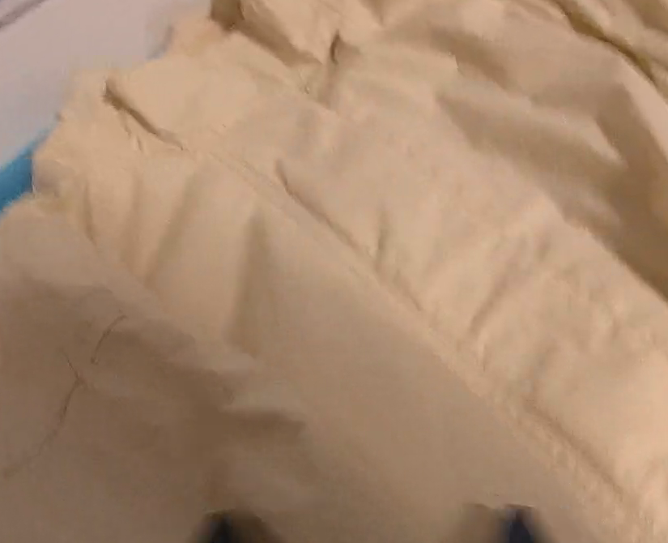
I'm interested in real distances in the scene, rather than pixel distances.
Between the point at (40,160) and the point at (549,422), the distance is 27.8cm.
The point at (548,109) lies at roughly 22.4cm from the camera.
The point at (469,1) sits 27.9cm from the camera.
